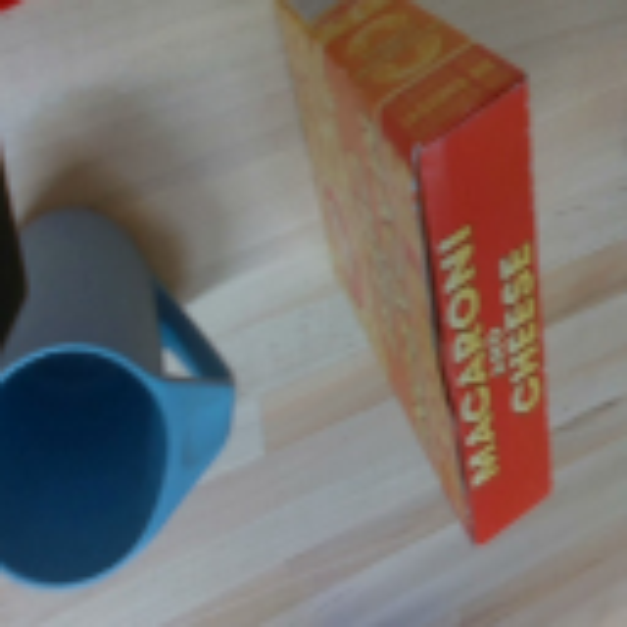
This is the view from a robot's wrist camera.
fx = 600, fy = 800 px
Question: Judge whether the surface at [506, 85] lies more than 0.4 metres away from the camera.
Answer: no

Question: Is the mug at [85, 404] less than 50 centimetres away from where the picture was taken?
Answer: yes

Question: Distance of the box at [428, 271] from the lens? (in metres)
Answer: About 0.180 metres.

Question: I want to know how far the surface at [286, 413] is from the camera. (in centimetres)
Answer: Approximately 36.5 centimetres.

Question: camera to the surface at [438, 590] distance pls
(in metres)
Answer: Roughly 0.480 metres from the viewpoint.

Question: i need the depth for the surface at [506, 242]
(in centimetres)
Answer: 18.3 centimetres, roughly.

